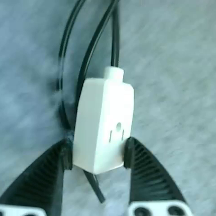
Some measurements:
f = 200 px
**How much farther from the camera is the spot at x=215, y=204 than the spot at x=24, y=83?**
roughly 5.7 centimeters

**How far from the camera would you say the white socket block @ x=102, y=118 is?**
roughly 11.1 centimeters

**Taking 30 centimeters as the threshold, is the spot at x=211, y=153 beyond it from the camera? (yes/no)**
no

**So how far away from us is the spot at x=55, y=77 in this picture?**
roughly 12.1 centimeters

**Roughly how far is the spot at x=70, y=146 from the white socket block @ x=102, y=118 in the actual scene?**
roughly 2.8 centimeters

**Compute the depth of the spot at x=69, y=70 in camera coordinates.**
roughly 12.5 centimeters

